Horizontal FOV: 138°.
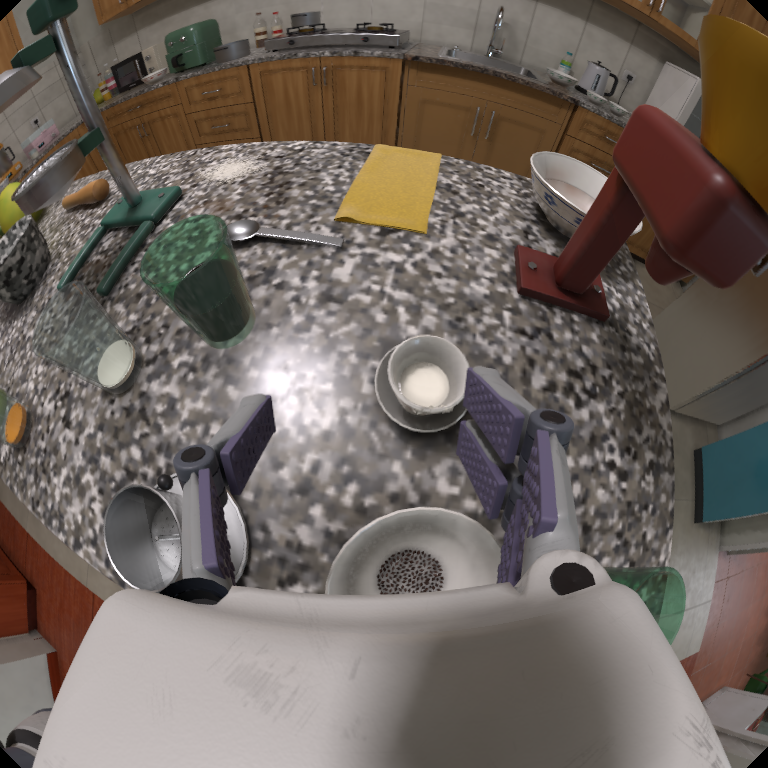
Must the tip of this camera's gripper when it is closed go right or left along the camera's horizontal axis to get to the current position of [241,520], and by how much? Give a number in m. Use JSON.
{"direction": "left", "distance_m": 0.102}

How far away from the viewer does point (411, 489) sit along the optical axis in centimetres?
23.2

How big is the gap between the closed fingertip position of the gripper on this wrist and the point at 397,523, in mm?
92

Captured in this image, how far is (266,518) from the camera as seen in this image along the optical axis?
21.7 centimetres

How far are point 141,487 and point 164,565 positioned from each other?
0.078 m

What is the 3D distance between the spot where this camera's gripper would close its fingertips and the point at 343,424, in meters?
0.123

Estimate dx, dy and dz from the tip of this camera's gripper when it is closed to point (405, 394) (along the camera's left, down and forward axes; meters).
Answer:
(-0.022, -0.010, 0.106)

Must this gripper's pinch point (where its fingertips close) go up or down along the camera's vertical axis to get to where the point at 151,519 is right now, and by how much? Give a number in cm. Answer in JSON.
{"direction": "down", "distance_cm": 9.0}

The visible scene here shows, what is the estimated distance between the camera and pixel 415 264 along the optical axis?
0.316 meters

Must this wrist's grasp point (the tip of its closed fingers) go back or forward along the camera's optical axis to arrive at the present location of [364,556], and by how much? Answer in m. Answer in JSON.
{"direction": "forward", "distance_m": 0.064}

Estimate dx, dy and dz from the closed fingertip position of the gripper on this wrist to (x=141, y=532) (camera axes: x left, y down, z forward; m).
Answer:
(0.179, 0.096, 0.046)

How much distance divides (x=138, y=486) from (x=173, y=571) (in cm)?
8.1

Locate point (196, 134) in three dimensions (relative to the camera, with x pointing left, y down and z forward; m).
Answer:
(1.163, -1.547, 1.297)

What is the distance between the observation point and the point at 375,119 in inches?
48.19

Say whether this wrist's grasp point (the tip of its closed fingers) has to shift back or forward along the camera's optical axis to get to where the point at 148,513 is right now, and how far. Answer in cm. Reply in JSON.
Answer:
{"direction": "forward", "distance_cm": 5.6}

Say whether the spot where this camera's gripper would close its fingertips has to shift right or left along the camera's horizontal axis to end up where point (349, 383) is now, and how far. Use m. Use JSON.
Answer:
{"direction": "left", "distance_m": 0.022}

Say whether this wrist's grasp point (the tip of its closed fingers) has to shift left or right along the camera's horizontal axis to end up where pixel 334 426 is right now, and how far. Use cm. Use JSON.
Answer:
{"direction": "left", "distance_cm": 3.3}

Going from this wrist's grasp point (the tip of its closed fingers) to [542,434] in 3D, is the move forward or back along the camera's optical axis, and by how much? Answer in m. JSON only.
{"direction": "back", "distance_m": 0.049}

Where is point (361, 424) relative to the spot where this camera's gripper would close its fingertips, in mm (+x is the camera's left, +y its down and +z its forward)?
(11, 14, 120)

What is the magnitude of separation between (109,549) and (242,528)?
0.344 feet
